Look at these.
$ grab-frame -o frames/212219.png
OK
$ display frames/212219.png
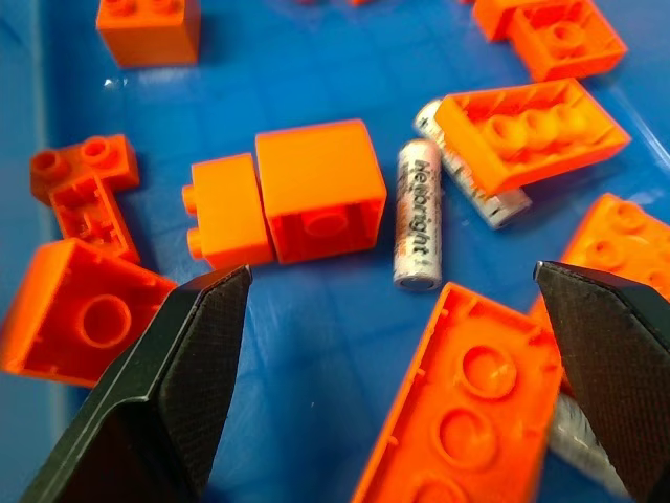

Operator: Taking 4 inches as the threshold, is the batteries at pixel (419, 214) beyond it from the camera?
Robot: yep
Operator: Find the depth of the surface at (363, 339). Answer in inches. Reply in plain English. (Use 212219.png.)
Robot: 4.7 inches.
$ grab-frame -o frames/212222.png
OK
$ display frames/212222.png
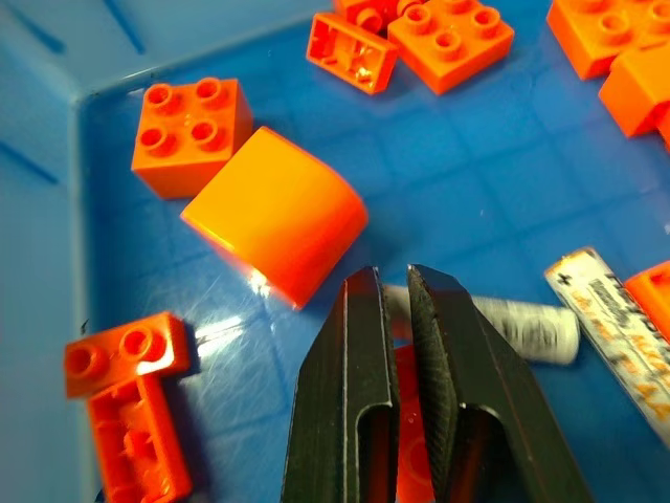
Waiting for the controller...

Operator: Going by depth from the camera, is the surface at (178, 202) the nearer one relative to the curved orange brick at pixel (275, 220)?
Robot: nope
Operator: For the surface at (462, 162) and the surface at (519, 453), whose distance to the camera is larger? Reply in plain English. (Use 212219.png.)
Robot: The surface at (462, 162) sits farther back.
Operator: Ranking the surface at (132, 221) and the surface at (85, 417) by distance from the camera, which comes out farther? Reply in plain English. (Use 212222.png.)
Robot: The surface at (132, 221), I'd say.
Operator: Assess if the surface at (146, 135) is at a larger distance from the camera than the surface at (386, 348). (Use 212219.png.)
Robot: yep
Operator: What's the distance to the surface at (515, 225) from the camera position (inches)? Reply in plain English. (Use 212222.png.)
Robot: 4.9 inches.
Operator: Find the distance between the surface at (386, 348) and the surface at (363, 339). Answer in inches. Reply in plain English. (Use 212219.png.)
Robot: Just about 0.3 inches.
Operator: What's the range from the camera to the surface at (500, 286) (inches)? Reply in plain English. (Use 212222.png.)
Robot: 4.6 inches.
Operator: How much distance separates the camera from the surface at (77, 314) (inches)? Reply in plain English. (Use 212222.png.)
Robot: It's about 5.0 inches away.
